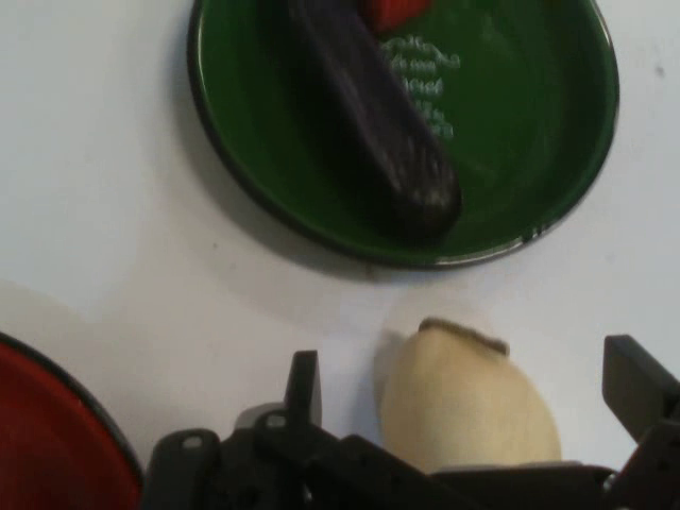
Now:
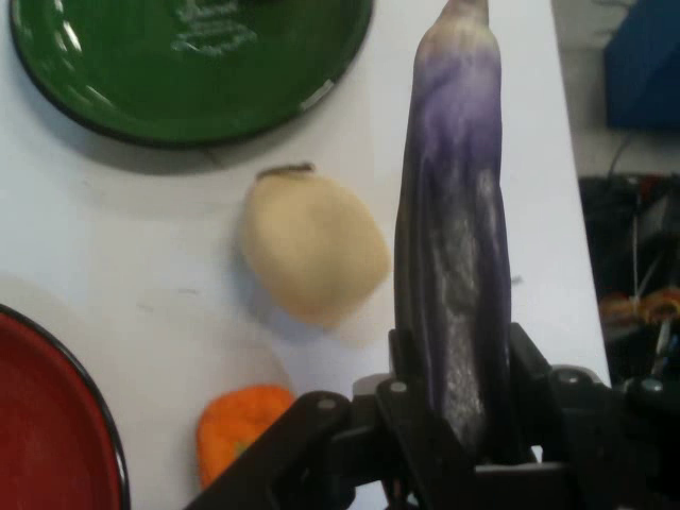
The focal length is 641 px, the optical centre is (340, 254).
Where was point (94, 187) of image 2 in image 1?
[225, 257]
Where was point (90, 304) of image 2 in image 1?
[179, 400]
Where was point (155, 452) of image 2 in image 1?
out of view
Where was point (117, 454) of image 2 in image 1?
out of view
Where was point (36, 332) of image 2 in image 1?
[118, 437]
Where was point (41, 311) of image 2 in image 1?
[121, 390]
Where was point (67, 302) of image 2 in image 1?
[153, 388]
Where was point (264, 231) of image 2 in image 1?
[433, 419]
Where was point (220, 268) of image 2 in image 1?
[337, 406]
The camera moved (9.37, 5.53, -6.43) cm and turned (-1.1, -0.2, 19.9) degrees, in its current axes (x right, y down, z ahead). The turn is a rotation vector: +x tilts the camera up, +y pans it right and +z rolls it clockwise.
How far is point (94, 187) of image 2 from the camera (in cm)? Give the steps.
In image 1: (225, 257)
Lens distortion: small
With the camera's turn undone = (225, 257) rotated by (1.1, 0.2, -19.9) degrees = (233, 283)
Disparity in x = 233 - 94 = 139 px
Pixels from centre = 233 - 340 = -107 px
Depth = (focal length * move right - pixels from centre * move ahead) / disparity = (641 * 9.37 - (-107) * (-6.43)) / 139 = (6006.17 - 688.01) / 139 = 5318.16 / 139 = 38.3 cm
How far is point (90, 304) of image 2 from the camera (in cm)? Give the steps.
In image 1: (179, 400)
Lens distortion: small
With the camera's turn undone = (179, 400) rotated by (1.1, 0.2, -19.9) degrees = (239, 433)
Disparity in x = 239 - 90 = 149 px
Pixels from centre = 239 - 340 = -101 px
Depth = (focal length * move right - pixels from centre * move ahead) / disparity = (641 * 9.37 - (-101) * (-6.43)) / 149 = (6006.17 - 649.43) / 149 = 5356.74 / 149 = 36.0 cm
